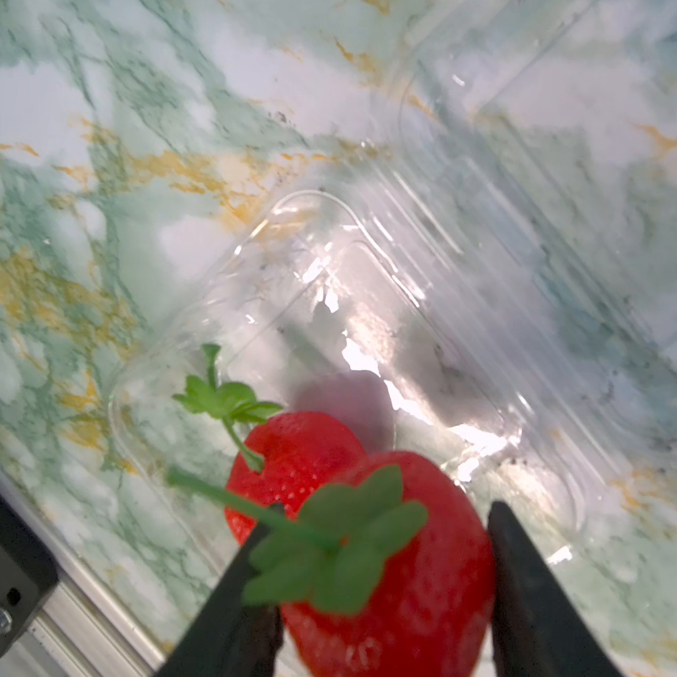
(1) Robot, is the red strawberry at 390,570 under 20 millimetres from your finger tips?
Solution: no
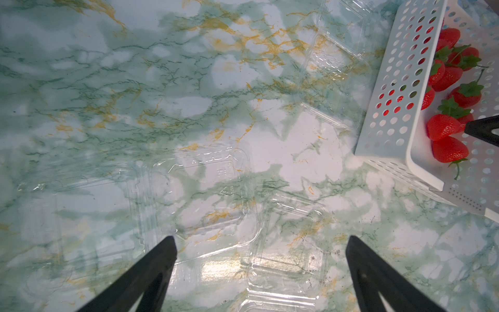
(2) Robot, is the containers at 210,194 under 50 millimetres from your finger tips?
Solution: no
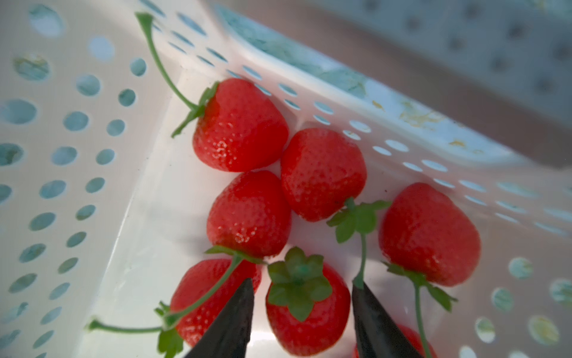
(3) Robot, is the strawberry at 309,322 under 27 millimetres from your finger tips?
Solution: yes
